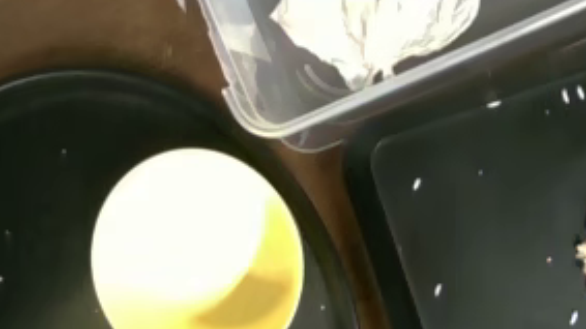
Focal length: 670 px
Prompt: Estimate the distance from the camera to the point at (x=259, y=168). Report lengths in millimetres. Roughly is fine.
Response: 389 millimetres.

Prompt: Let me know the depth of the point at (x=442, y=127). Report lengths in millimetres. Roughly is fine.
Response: 367 millimetres.

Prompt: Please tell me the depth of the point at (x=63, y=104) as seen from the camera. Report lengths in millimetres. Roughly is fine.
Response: 426 millimetres.

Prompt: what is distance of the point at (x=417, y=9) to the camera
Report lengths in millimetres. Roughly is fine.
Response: 349 millimetres.

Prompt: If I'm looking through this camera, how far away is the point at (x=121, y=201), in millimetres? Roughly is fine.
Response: 391 millimetres.

